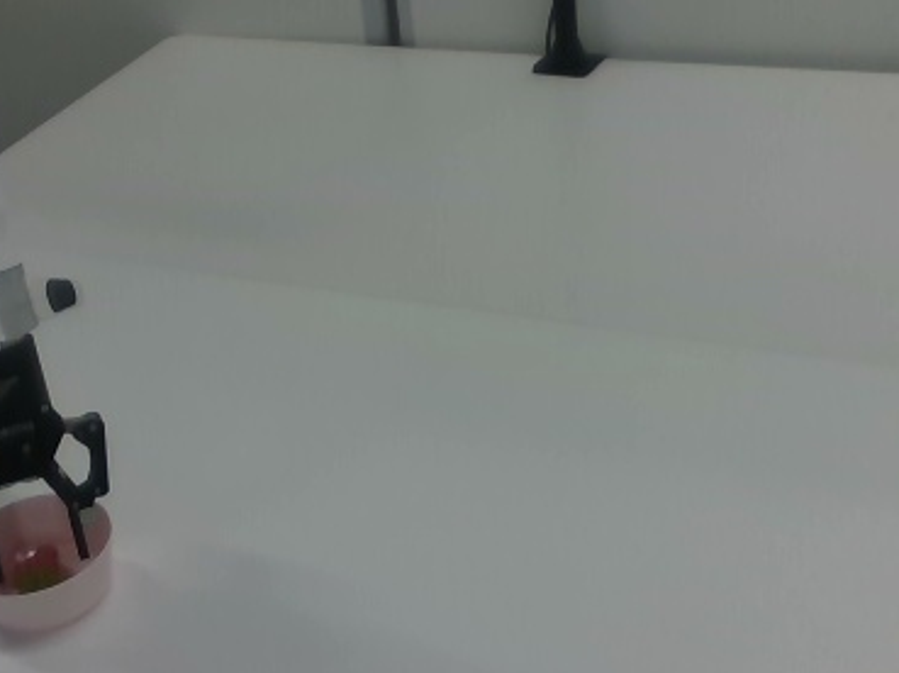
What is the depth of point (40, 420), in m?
1.071
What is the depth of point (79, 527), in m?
1.092
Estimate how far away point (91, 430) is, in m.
1.078
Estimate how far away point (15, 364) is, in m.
1.041
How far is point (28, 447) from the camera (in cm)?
106.4
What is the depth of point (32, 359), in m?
1.058
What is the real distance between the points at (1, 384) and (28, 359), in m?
0.028
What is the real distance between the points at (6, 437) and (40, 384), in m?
0.046
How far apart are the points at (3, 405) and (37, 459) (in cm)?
5.3
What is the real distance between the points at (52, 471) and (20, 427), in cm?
3.9
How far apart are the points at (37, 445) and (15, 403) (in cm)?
4.5
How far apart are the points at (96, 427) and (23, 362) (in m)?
0.074
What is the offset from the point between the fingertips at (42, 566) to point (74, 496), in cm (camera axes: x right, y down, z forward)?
2.7, -5.4, -1.7
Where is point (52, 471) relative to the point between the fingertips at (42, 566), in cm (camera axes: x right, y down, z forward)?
1.3, -7.3, -2.9
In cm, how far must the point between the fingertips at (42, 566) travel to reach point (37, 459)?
8.8
